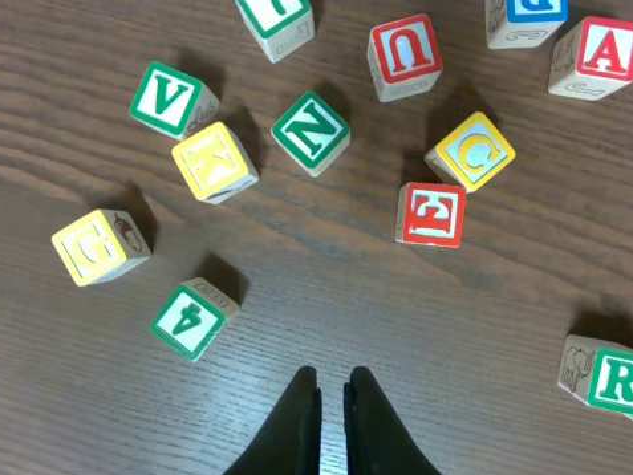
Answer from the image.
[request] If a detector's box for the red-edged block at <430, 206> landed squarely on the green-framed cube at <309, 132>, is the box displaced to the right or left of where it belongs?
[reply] left
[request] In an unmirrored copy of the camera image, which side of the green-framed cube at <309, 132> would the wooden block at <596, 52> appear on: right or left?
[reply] right
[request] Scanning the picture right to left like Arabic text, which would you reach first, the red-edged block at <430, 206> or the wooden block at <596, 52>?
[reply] the wooden block
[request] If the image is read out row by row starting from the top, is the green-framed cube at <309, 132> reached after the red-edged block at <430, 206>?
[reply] no
